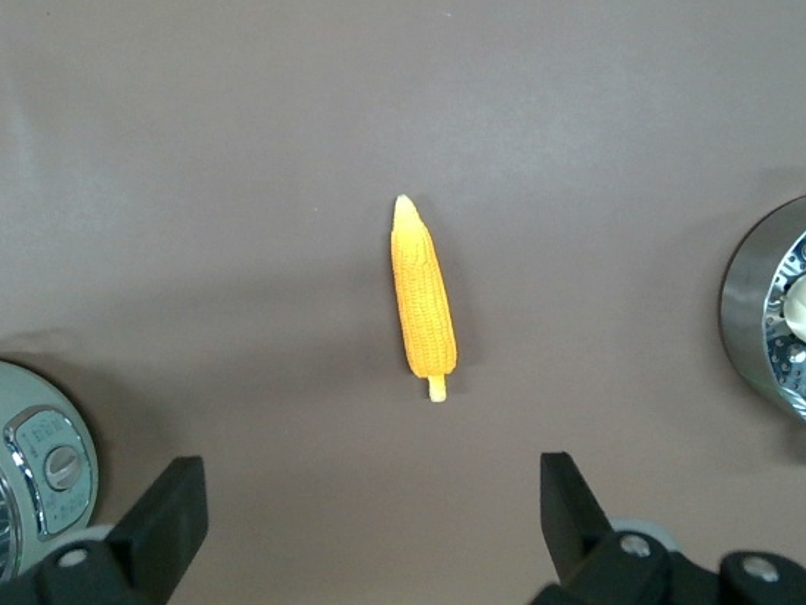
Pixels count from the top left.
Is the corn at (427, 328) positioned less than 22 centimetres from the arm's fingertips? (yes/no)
no
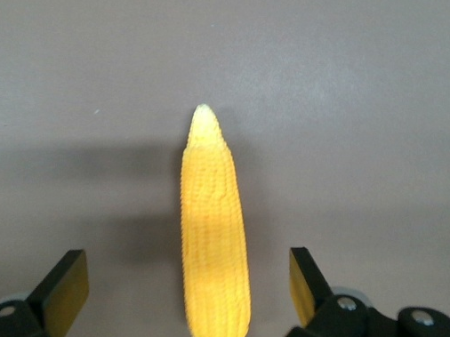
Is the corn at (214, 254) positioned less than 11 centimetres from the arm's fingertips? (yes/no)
yes
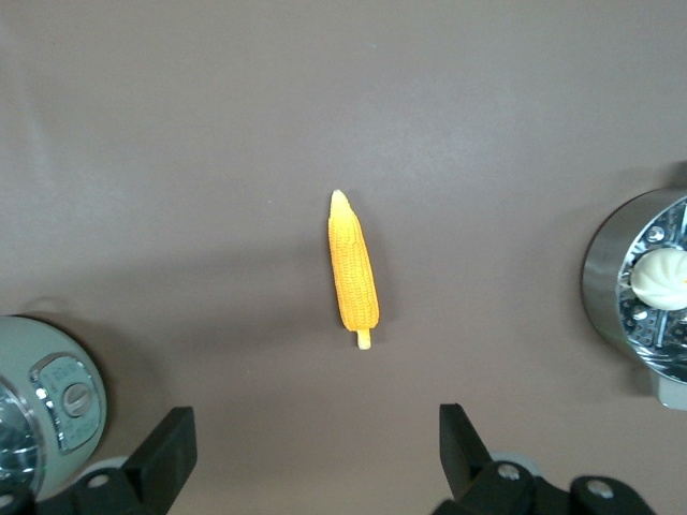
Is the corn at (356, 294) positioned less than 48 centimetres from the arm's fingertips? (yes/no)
yes
